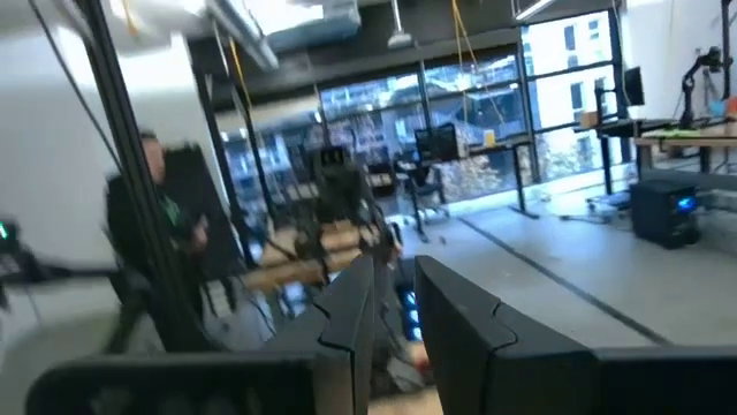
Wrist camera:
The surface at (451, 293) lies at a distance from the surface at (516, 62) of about 5.2 m.
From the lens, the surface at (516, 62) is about 4.6 m away.
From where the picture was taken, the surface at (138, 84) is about 4.0 m away.
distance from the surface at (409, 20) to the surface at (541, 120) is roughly 2.1 m
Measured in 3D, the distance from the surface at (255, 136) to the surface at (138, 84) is 1.4 m.
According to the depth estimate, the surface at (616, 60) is 4.4 m from the camera.
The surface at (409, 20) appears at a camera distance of 4.6 m.
